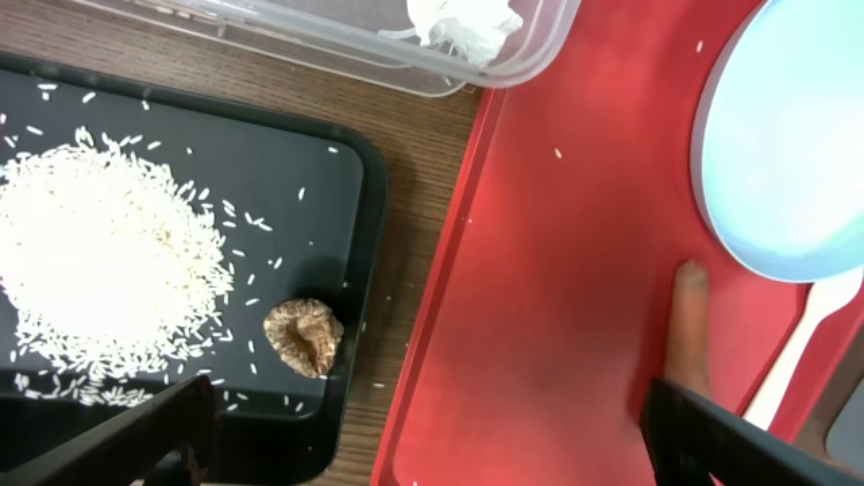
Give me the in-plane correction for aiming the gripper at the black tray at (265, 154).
8.2 centimeters to the left and 1.7 centimeters up
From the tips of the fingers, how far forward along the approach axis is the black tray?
~14.1 centimeters
